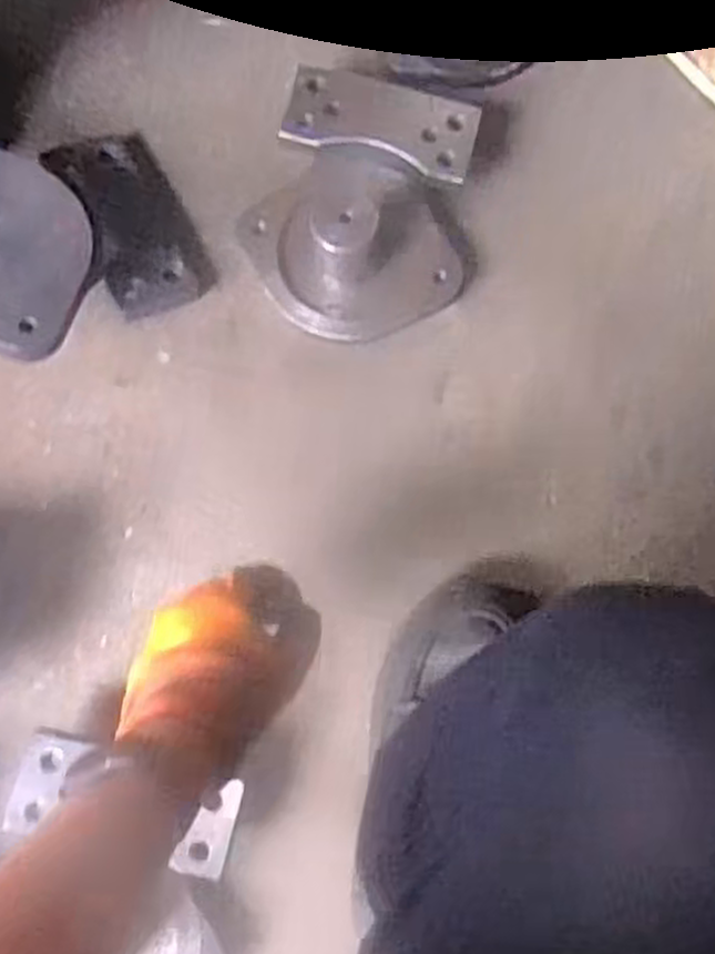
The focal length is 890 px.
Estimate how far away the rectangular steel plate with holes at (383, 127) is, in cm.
67.7
